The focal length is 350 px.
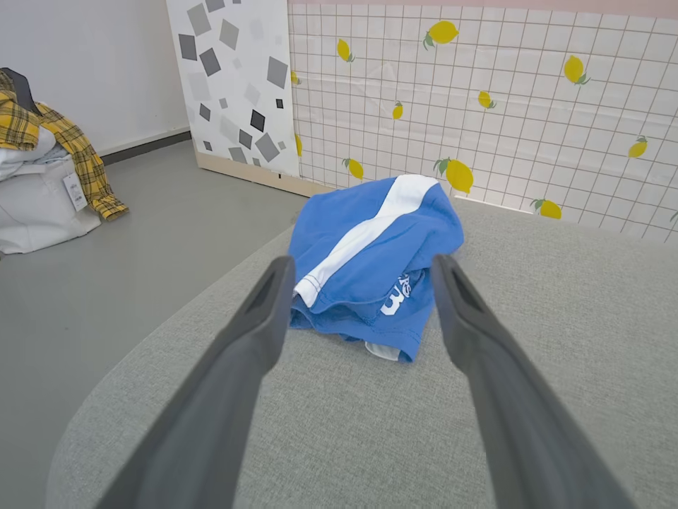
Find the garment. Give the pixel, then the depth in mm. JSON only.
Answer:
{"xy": [371, 262], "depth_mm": 291}

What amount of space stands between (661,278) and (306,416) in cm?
37.0

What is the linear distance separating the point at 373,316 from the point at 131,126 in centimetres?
177.5

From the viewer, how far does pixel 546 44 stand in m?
0.711

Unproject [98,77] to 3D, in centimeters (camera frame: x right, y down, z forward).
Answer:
(-100.0, -73.6, 139.4)

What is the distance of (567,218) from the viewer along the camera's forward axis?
2.831 feet

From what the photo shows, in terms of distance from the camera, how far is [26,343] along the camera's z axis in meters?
0.767

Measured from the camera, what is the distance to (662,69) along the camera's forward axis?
636 millimetres

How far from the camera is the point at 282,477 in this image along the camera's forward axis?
205 millimetres

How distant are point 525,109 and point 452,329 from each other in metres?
0.901

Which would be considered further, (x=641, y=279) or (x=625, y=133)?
(x=625, y=133)

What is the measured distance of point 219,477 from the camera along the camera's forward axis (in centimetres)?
6.2

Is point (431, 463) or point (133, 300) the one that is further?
point (133, 300)

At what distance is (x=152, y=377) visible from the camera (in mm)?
274

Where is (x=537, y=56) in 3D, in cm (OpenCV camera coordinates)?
(44.2, -44.3, 72.9)

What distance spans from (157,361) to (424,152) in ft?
2.877

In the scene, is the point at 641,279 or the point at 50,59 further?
the point at 50,59

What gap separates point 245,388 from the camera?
7.5 centimetres
